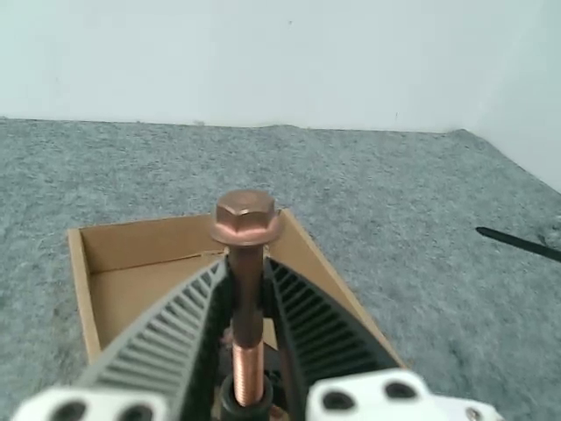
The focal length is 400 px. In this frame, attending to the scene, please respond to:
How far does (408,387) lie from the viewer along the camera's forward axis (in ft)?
0.241

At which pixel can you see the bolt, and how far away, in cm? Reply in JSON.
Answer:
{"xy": [245, 217], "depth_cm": 10.5}

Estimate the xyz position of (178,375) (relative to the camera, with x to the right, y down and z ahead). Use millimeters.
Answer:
(-19, 34, 80)

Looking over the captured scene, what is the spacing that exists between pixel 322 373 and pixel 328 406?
12mm

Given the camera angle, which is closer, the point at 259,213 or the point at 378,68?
the point at 259,213

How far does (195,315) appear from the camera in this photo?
0.325ft

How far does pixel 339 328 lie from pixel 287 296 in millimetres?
19

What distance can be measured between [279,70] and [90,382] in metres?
0.609

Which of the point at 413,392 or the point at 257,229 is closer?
the point at 413,392

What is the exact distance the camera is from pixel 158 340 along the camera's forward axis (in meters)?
0.089

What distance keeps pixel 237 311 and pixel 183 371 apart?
44 millimetres

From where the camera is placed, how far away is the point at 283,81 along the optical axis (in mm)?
647

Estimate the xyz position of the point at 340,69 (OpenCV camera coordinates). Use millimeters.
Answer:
(113, -231, 667)

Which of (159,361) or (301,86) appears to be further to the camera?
(301,86)

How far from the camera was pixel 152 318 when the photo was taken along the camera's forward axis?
0.096m

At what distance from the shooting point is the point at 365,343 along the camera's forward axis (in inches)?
3.48

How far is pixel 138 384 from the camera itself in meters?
0.077

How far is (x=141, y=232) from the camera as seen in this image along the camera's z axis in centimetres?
36.8
